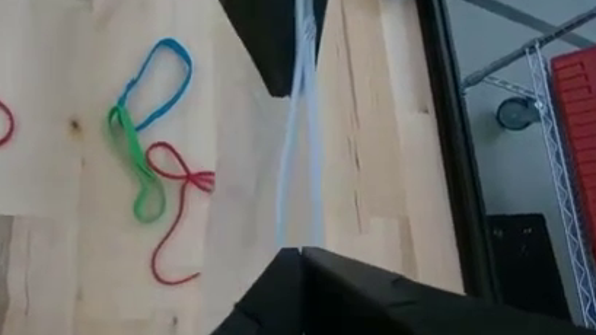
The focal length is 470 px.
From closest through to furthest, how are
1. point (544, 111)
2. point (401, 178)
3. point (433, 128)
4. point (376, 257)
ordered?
point (376, 257) < point (401, 178) < point (433, 128) < point (544, 111)

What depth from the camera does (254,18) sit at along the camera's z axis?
13.7cm

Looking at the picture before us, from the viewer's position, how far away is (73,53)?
291 mm

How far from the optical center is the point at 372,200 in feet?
1.277

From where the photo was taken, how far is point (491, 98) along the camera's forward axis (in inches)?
72.49

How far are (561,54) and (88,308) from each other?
136.9 centimetres

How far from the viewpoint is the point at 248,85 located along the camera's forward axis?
35.7cm

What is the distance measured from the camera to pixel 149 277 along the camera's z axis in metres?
0.274

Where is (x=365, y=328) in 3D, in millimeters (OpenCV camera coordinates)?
(9, 23, 67)

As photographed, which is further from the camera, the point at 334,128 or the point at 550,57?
the point at 550,57

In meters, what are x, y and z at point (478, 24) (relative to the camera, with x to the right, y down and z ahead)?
(0.717, -0.573, 1.984)

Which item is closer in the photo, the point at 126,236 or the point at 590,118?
the point at 126,236

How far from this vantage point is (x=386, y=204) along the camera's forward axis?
0.396m

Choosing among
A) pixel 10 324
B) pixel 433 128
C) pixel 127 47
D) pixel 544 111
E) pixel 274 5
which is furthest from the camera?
pixel 544 111

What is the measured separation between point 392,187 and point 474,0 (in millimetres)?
1875

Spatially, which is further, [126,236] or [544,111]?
[544,111]

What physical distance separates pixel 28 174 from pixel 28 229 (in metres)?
0.032

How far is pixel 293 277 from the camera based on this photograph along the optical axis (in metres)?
0.085

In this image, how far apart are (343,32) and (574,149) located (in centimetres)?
101.2

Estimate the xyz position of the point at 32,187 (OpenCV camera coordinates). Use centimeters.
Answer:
(-15.1, 1.1, 25.4)

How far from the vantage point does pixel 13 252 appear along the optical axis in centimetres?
23.9

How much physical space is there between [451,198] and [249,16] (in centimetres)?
34.4

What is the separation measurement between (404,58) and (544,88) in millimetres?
1013
